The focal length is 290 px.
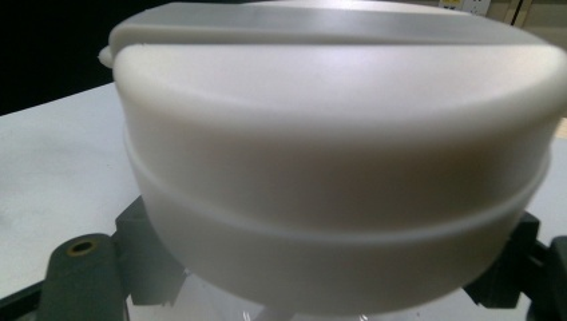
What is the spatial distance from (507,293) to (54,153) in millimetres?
358

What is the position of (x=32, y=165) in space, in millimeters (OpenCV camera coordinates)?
(-235, 5, 271)

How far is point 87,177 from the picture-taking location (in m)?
0.254

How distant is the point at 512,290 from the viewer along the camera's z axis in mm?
74

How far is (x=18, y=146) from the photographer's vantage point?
0.301 meters

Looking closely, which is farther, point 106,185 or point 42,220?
point 106,185

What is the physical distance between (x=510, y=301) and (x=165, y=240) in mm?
90

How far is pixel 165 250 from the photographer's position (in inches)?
2.85

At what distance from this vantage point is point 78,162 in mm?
272

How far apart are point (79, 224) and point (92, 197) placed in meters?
0.030

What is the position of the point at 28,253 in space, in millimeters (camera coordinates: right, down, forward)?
(-164, 60, 186)

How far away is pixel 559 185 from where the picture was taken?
228 millimetres

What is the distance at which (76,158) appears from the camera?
10.95 inches

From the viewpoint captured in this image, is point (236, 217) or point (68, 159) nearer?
point (236, 217)

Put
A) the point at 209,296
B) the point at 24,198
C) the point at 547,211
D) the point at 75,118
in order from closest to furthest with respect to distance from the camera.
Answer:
the point at 209,296 → the point at 547,211 → the point at 24,198 → the point at 75,118

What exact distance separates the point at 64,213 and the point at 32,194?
45 millimetres

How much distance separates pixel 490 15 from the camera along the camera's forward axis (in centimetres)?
108.7
